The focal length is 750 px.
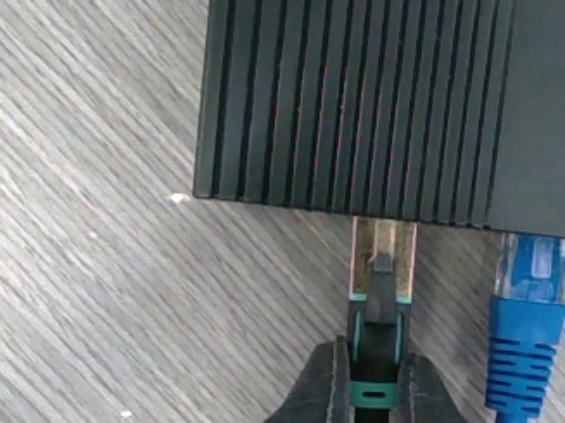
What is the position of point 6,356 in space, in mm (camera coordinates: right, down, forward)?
(-55, 30, 158)

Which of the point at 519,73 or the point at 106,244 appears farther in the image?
the point at 106,244

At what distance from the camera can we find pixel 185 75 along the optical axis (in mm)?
156

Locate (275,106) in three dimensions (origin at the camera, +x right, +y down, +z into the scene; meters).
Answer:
(-0.001, -0.018, 0.131)

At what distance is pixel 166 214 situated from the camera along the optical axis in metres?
0.156

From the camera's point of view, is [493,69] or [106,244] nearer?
[493,69]

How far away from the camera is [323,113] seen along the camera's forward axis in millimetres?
129

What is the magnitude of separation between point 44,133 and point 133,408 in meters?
0.058

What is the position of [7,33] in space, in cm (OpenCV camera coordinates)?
(-5.2, -3.4, 15.8)

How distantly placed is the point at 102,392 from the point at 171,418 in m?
0.015

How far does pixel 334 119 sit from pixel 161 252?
0.160 ft

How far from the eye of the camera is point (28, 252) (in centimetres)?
15.8

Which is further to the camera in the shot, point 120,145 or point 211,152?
point 120,145

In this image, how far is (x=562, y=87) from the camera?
12.3cm

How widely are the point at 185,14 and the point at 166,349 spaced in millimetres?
67

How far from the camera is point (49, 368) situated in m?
0.157

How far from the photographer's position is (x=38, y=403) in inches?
6.19

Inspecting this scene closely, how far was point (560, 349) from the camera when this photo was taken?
14.9 cm

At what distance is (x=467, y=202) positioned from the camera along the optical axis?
0.413 ft

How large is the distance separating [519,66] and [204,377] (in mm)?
86
